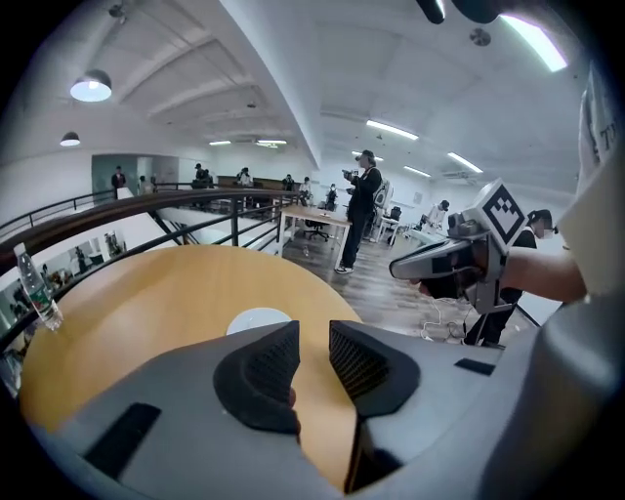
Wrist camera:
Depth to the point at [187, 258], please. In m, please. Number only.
0.50
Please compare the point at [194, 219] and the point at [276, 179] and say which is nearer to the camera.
point at [194, 219]
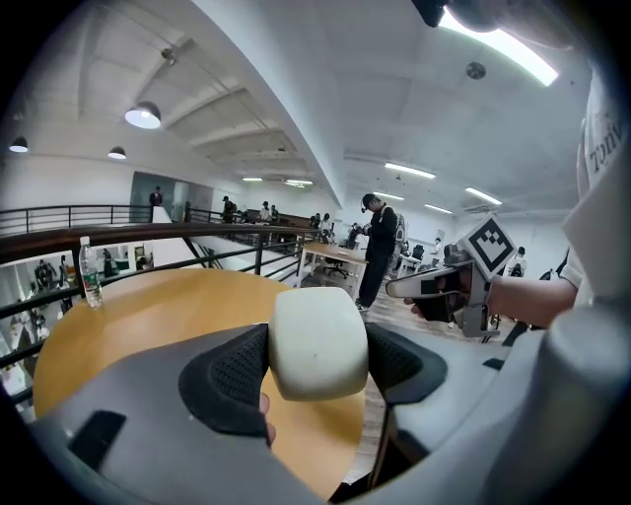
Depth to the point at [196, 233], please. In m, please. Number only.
0.78
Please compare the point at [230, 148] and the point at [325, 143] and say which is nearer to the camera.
point at [325, 143]
